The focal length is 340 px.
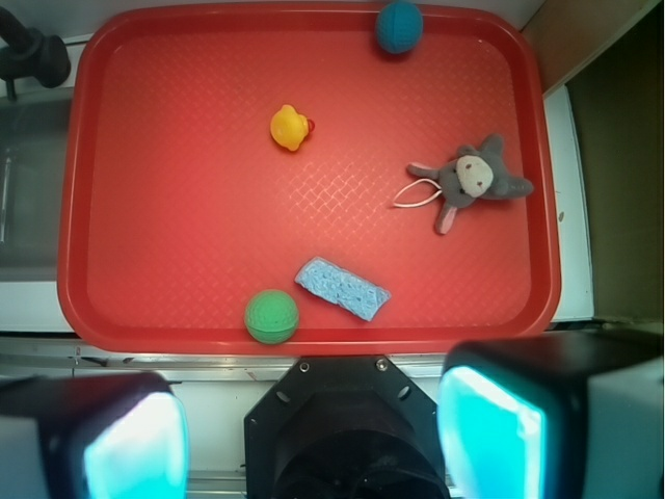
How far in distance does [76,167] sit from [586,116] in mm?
461

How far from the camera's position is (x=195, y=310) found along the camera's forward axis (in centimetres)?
28.3

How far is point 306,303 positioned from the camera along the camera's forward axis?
0.283 metres

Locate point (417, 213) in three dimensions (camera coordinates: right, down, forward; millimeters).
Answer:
(87, -35, 293)

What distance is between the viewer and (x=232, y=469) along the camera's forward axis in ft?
0.905

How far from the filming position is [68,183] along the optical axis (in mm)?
276

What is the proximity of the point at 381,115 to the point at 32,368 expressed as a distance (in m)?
0.380

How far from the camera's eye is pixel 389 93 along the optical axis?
301 mm

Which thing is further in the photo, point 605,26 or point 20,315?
point 20,315

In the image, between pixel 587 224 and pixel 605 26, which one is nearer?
pixel 605 26

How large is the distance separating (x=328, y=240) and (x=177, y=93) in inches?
7.42

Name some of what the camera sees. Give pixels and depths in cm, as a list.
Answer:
- gray animal (474, 182): 26.0 cm

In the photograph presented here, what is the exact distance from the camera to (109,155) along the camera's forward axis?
0.959 feet

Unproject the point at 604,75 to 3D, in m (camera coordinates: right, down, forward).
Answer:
(0.255, -0.159, 0.273)

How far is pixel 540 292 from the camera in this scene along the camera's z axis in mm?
281

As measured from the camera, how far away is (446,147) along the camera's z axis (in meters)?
0.299

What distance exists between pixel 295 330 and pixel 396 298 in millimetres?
88
